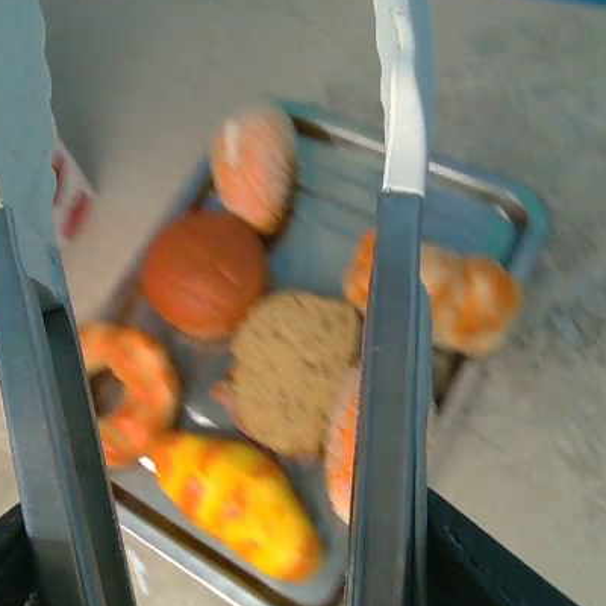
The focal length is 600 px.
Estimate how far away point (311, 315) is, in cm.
40.8
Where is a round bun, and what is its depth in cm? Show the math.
Pixel: (206, 267)
Edge pixels: (165, 318), (246, 224)
Size in the image = sqrt((246 - 165)**2 + (318 - 224)**2) = 124 px
Physical size ~ 8.9 cm
Depth = focal length * physical size / size in the image = 600 * 8.9 / 124 = 43.1 cm
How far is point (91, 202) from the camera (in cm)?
49.9
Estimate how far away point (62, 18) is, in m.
0.60
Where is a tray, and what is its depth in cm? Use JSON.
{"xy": [474, 212], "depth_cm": 44.1}
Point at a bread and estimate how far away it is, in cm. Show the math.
Pixel: (297, 343)
Edge pixels: (259, 442), (313, 296)
Size in the image = sqrt((313 - 259)**2 + (442 - 296)**2) = 156 px
Physical size ~ 10.7 cm
Depth = focal length * physical size / size in the image = 600 * 10.7 / 156 = 41.2 cm
